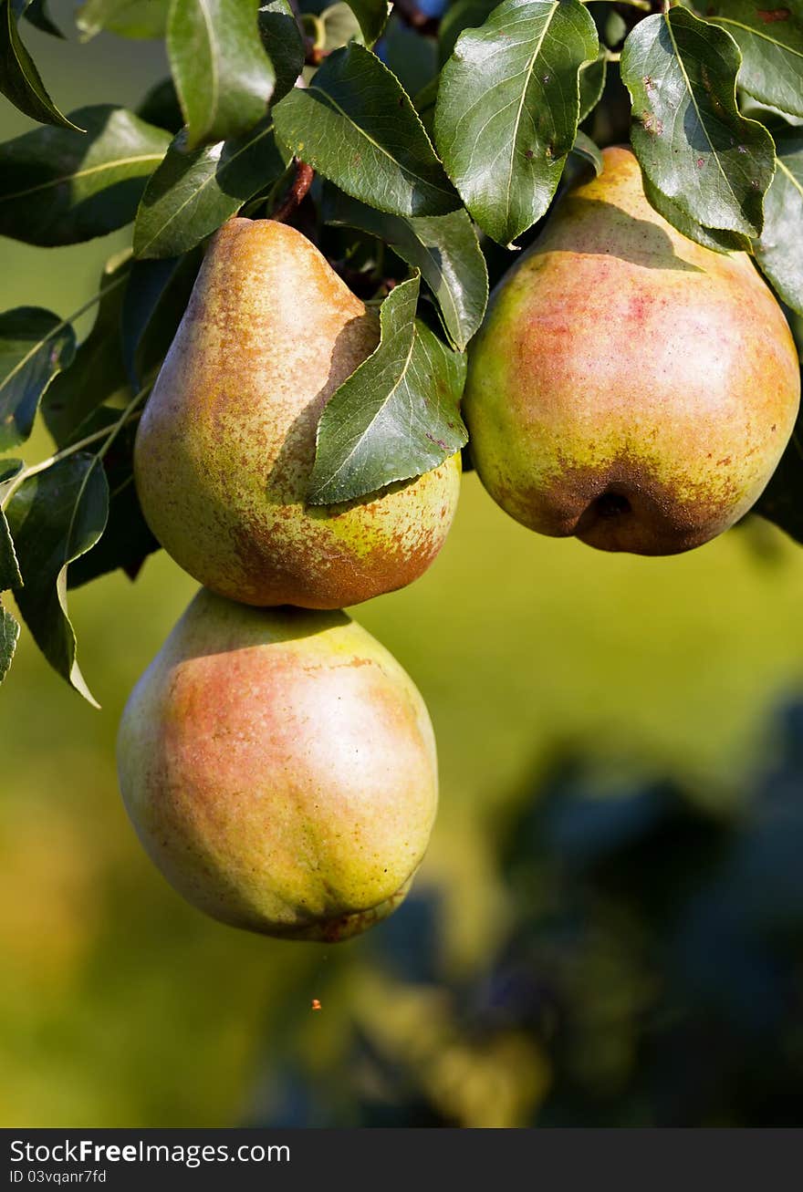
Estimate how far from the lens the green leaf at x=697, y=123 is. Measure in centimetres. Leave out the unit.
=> 44.6
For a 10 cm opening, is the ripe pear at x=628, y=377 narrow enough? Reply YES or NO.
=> YES
